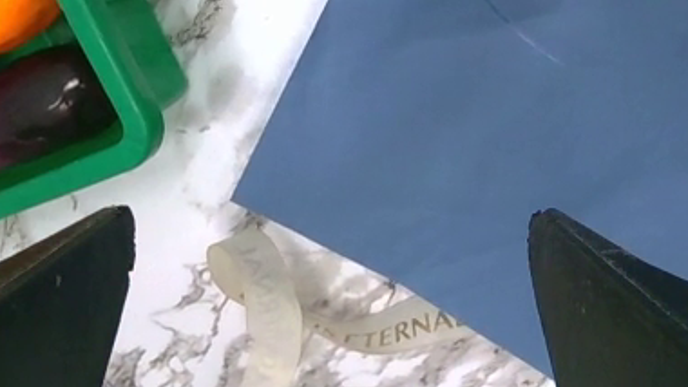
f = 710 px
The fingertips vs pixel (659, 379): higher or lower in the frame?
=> In the frame, the fingertips appear higher than pixel (659, 379).
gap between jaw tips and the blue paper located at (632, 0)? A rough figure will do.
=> Estimated at 7 inches.
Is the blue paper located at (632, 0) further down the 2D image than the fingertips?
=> No.
